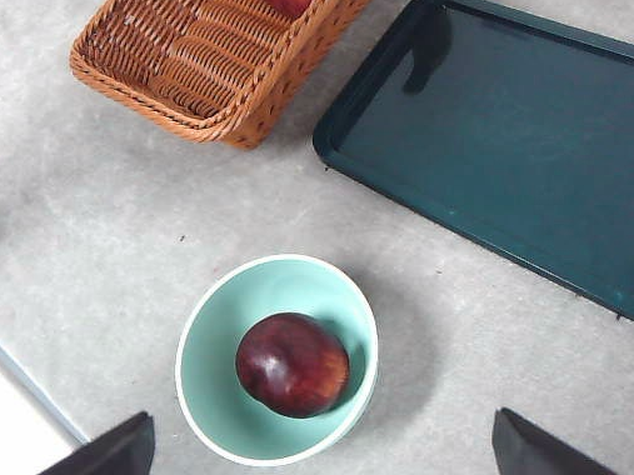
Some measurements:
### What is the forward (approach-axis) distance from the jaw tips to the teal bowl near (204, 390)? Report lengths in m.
About 0.189 meters.

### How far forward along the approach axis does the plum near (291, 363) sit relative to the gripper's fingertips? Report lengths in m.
About 0.165 meters, forward only.

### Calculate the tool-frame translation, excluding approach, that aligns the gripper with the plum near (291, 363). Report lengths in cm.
To line the gripper up with the plum near (291, 363) in its own frame, it should move 1.8 centimeters to the left and 7.3 centimeters down.

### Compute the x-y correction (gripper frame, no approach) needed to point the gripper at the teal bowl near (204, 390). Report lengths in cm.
In the gripper's own frame, pointing the fingers straight at the teal bowl near (204, 390) calls for a shift of 7.2 centimeters to the left and 10.4 centimeters down.

